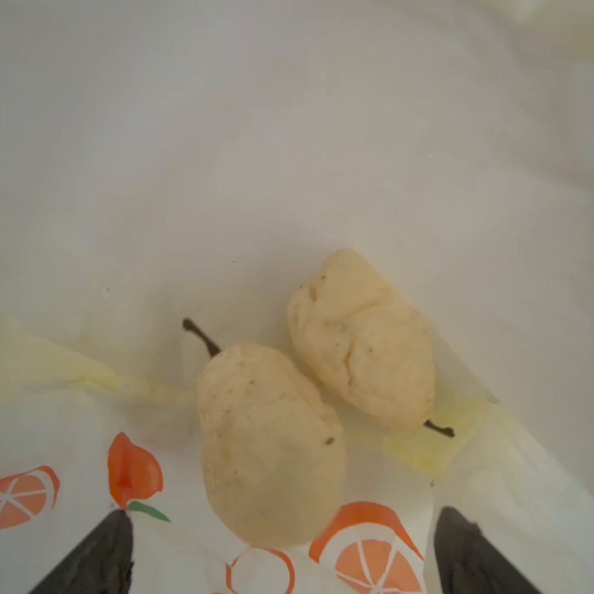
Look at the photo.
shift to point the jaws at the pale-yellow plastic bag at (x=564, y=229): Right by 6.4 in, up by 1.4 in
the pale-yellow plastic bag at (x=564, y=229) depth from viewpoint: 8.5 in
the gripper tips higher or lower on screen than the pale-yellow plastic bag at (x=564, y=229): Lower
